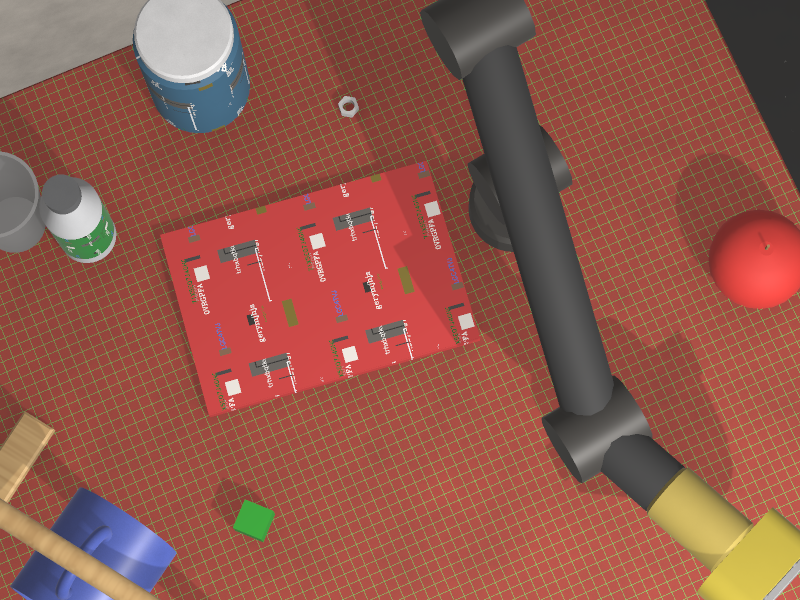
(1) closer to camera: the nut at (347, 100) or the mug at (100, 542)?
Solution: The mug
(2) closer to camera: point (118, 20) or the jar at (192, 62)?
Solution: The jar at (192, 62)
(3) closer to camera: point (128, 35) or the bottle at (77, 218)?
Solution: The bottle at (77, 218)
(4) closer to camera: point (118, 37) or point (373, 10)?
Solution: Point (373, 10)
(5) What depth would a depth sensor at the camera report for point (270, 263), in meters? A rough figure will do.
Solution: 1.8 m
